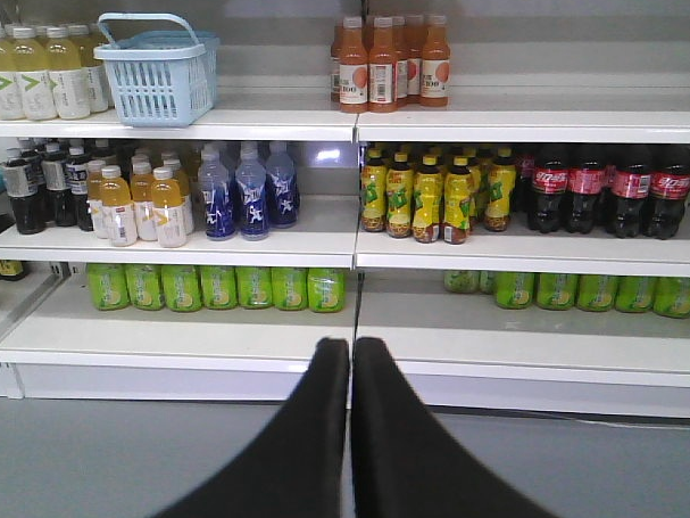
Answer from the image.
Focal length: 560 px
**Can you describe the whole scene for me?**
White shelving on several levels is stocked with bottles and cans arranged in groups, and a light blue basket sits on an upper shelf at the left. Below the shelves is a plain grey floor. A dark, out-of-focus shape rises from the bottom edge near the middle.

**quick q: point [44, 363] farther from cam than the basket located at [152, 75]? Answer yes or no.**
Yes

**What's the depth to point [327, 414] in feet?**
Roughly 0.3 ft

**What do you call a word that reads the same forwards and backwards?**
A palindrome

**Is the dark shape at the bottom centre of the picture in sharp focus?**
No, the dark shape at the bottom centre is blurry.

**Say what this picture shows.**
White store-style shelves hold rows of bottled and canned drinks, with a blurry dark object in the foreground.

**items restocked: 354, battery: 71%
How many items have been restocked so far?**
354 items have been restocked.

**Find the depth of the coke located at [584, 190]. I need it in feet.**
Roughly 4.3 ft

